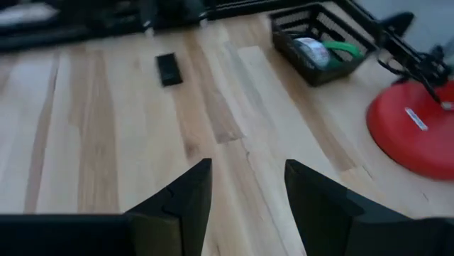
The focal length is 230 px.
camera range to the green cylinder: 36 cm.
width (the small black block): 3 cm.
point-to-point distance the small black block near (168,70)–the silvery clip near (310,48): 22 cm.
